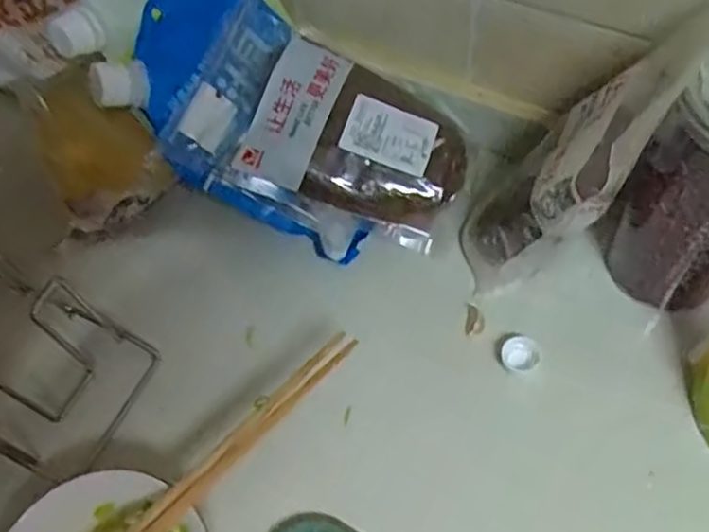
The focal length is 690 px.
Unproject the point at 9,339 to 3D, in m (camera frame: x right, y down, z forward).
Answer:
(-0.265, 0.057, 0.551)

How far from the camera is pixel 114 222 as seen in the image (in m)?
0.544

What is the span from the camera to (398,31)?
1.931ft

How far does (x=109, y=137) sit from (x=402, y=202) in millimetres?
219

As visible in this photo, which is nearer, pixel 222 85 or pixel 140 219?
pixel 222 85

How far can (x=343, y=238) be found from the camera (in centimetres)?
51.6

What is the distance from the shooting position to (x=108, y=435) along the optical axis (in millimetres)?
476

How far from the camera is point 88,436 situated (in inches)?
18.68

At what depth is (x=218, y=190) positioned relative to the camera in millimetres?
499

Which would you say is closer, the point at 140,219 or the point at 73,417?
the point at 73,417

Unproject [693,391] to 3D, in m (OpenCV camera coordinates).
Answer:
(0.224, 0.083, 0.446)

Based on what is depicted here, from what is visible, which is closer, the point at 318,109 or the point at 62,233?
the point at 318,109

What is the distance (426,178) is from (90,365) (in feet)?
0.882

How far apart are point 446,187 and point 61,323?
0.294 meters

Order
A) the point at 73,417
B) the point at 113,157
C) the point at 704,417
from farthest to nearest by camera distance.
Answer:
the point at 113,157 > the point at 73,417 > the point at 704,417

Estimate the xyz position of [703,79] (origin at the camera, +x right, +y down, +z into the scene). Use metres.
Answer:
(0.183, -0.098, 0.354)

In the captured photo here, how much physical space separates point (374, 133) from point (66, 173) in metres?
0.230

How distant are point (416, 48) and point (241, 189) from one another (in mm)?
213

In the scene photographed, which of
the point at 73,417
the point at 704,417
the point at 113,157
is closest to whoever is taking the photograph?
the point at 704,417

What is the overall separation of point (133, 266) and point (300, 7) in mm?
245

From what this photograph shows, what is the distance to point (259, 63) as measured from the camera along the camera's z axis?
0.531 m

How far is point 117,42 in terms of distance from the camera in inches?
18.15

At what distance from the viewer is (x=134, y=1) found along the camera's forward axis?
465 millimetres
